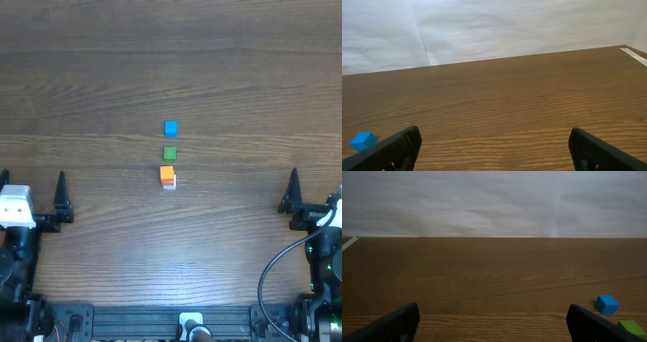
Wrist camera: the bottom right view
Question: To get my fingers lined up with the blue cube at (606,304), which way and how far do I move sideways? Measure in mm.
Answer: My estimate is 215 mm to the right.

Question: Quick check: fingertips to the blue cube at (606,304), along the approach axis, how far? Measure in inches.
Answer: That'd be 7 in.

